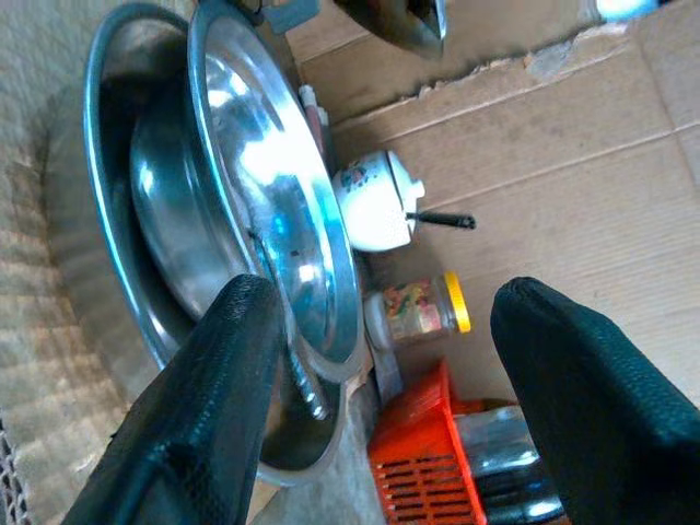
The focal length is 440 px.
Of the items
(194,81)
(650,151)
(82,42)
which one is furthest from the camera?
(650,151)

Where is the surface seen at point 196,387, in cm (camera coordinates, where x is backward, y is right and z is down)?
(-6.1, -2.1, 1.8)

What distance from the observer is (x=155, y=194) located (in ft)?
0.435

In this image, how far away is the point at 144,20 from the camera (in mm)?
136

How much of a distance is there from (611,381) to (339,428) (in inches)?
6.14

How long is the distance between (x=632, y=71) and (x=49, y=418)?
2.235 feet

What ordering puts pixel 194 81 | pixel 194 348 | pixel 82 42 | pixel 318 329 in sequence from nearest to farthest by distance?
pixel 194 348 < pixel 194 81 < pixel 82 42 < pixel 318 329

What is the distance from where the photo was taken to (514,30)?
60.0cm

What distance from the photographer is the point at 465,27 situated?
2.013 ft

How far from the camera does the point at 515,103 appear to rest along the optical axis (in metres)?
0.585

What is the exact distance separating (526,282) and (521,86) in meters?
0.571

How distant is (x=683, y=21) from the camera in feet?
1.826

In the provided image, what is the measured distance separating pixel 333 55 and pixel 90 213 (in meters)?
0.601

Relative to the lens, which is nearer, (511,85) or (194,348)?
(194,348)

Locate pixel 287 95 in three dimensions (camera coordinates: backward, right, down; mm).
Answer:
(-231, -33, -84)

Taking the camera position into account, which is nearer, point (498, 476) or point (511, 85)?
point (498, 476)

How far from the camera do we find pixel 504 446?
392mm

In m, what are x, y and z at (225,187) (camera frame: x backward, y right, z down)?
(-0.126, -0.035, -0.020)

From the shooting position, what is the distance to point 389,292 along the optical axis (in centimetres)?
52.6

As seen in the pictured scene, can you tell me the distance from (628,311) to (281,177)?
1.598ft

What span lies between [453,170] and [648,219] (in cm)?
24.2

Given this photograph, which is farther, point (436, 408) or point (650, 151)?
point (650, 151)

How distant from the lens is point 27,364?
102 mm
